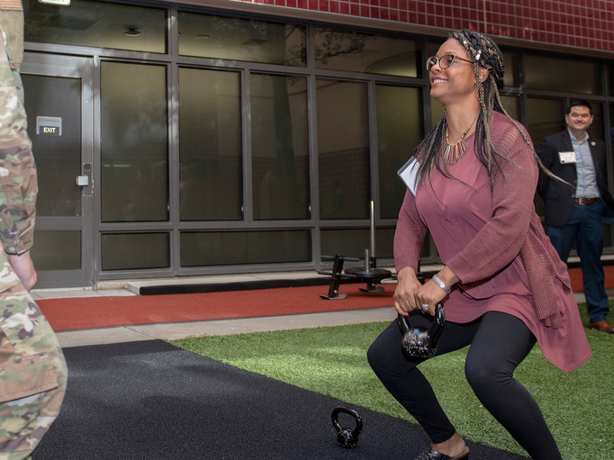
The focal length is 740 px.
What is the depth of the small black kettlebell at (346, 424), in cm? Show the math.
Opposite edges: (346, 406), (346, 448)
Physical size ~ 16.8 cm
Size in the image = 448 - 406 = 42 px
Depth = focal length * physical size / size in the image = 740 * 16.8 / 42 = 296.0 cm
